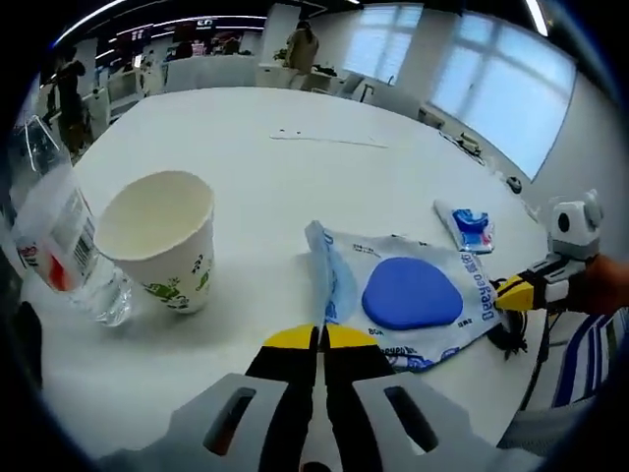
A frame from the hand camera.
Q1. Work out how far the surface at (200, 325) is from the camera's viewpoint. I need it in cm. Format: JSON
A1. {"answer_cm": 12}

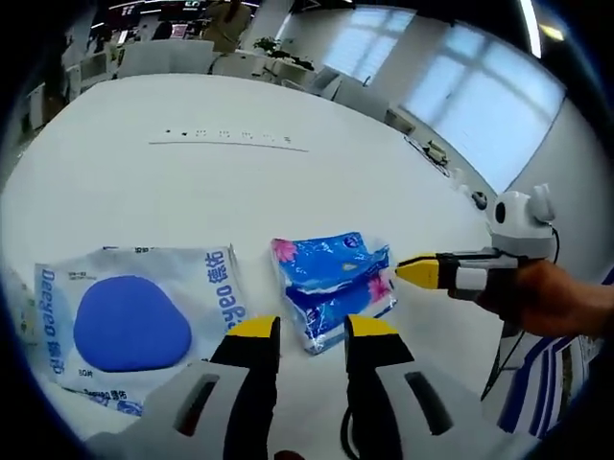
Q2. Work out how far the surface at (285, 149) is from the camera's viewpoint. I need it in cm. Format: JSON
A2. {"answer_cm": 34}

